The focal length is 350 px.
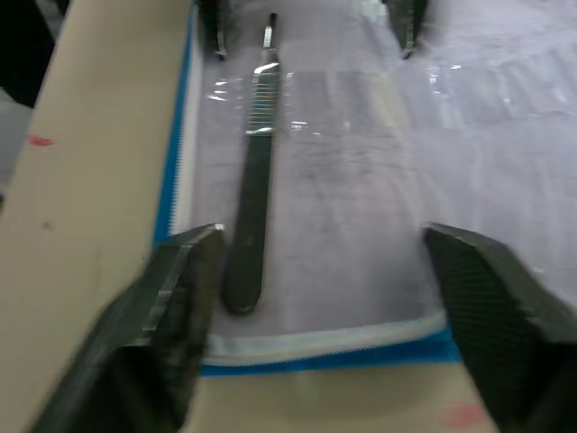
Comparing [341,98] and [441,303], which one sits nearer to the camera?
[441,303]

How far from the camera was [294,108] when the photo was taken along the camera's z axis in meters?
0.127

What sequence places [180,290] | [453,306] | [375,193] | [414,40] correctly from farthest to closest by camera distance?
[414,40]
[375,193]
[453,306]
[180,290]

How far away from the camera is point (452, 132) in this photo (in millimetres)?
120

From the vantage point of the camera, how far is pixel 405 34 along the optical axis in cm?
13.5

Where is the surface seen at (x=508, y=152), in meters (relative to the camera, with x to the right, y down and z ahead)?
(0.072, -0.020, 0.115)

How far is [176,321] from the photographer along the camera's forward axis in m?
0.064

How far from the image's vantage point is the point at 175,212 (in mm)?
108

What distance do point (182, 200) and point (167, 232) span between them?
1.1 cm

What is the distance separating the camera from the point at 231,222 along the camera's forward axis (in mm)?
106

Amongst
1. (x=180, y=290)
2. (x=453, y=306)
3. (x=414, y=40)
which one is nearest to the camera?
(x=180, y=290)

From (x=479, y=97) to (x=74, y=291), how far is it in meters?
0.148

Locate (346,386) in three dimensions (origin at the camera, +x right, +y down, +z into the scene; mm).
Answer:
(15, 43, 88)

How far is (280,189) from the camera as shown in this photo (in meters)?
0.111

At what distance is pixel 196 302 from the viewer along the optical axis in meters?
0.074

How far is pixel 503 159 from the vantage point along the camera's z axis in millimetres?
114

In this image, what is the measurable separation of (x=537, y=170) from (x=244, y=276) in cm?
9.7

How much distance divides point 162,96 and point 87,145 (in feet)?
0.107

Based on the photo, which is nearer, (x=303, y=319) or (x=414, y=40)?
(x=303, y=319)

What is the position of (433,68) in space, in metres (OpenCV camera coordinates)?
(0.055, -0.056, 0.134)

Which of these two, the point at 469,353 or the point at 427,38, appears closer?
the point at 469,353

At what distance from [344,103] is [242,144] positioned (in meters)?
0.040

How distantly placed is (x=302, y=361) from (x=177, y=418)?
33 mm
